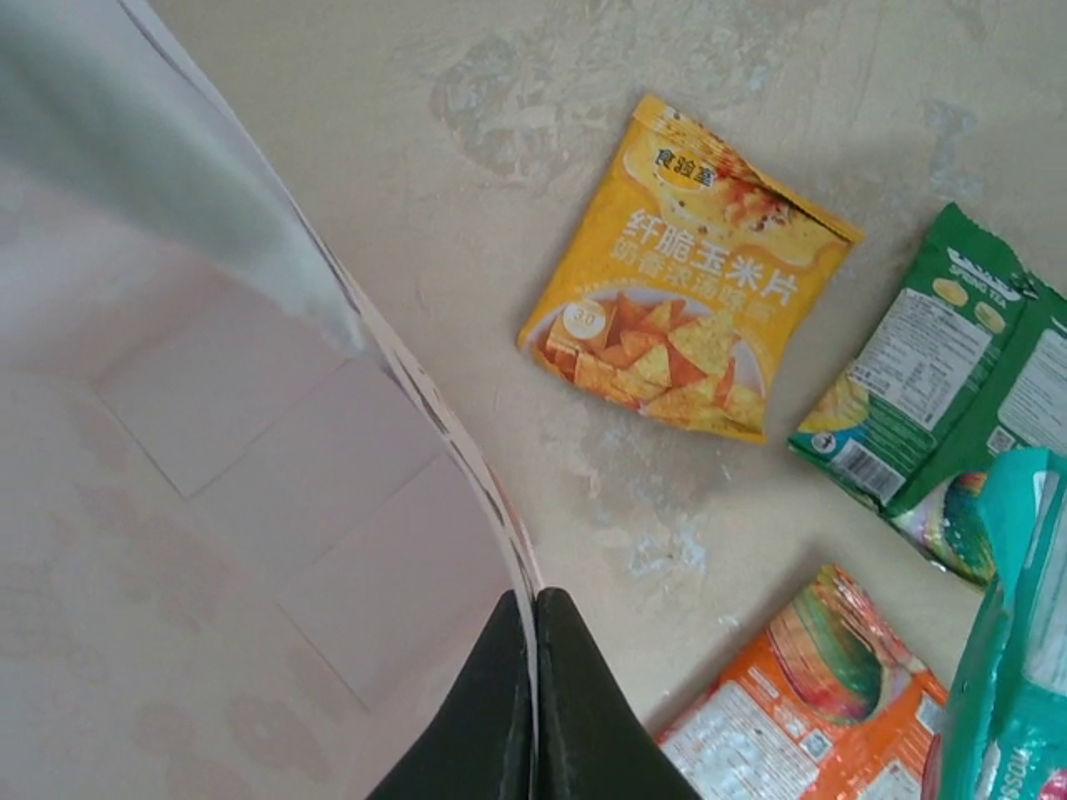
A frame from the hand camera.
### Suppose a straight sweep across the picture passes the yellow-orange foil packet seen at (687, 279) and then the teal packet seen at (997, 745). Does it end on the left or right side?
right

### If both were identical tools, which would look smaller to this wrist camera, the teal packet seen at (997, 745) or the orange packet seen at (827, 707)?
the orange packet

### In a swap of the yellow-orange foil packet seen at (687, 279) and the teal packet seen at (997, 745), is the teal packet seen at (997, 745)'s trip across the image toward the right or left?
left

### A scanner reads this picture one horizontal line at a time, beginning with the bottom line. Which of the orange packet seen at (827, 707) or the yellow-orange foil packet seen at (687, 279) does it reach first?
the orange packet

